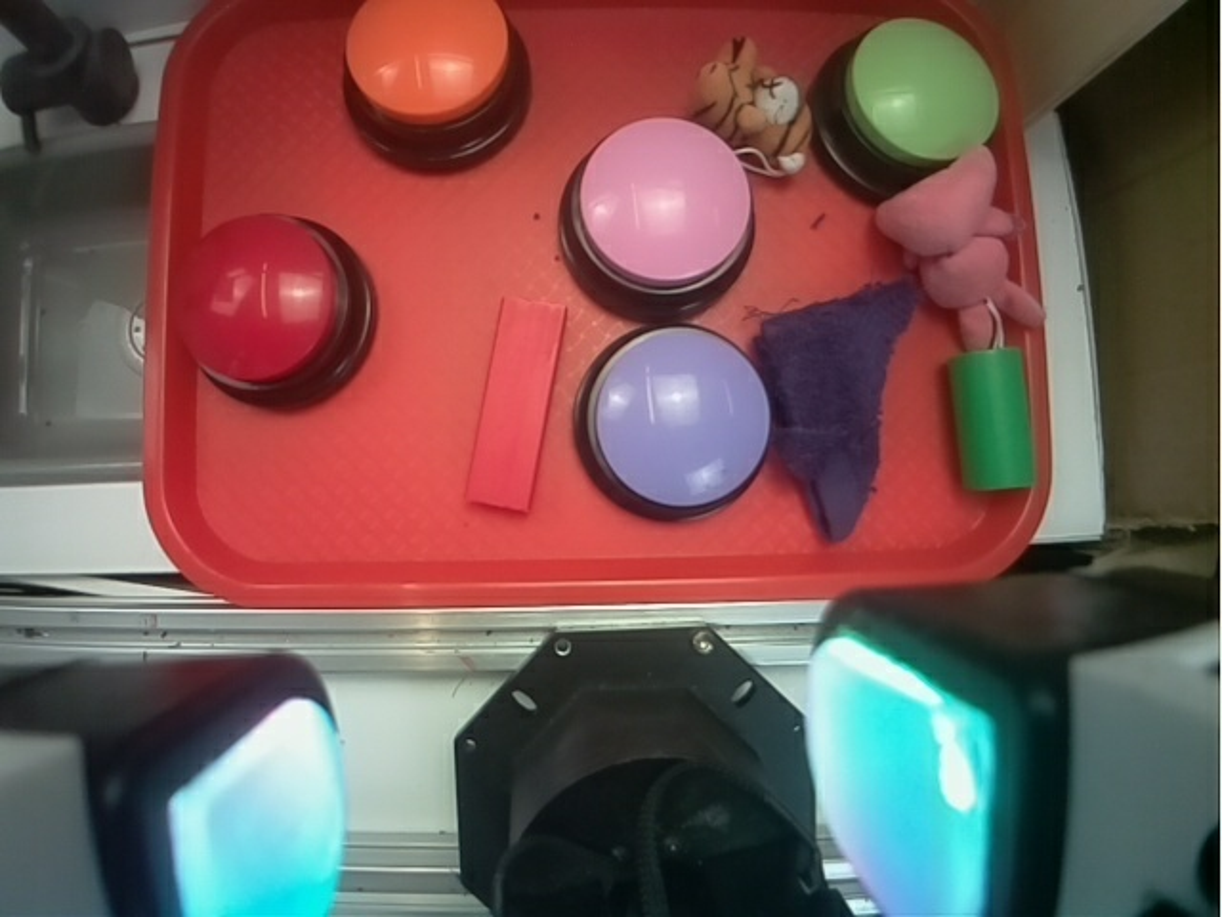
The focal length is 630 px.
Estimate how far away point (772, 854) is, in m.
0.188
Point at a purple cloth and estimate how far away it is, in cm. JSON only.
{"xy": [833, 392], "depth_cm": 26.9}
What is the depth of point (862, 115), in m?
0.259
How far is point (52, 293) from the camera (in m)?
0.283
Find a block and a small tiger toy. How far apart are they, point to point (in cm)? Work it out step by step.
Block: pixel (522, 402), depth ≈ 27.2 cm
Small tiger toy: pixel (758, 100), depth ≈ 26.3 cm
Offset in the image plane ≈ 16.5 cm
Depth offset = 27.2 − 26.3 = 0.9 cm
Straight-line distance = √(offset in the image plane² + depth offset²) = √(16.5² + 0.9²) = 16.5 cm
